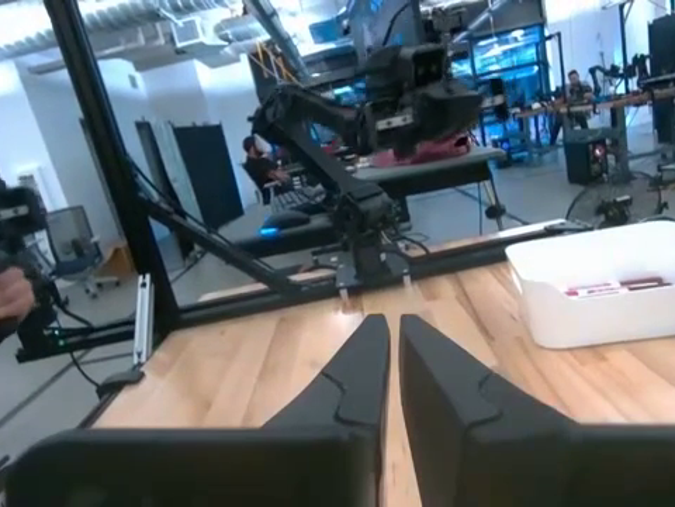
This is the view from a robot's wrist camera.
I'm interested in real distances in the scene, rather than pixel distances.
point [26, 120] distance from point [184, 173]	1.57 meters.
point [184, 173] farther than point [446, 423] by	5.15 meters.
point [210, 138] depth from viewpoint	5.41 meters.
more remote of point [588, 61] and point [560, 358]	Point [588, 61].
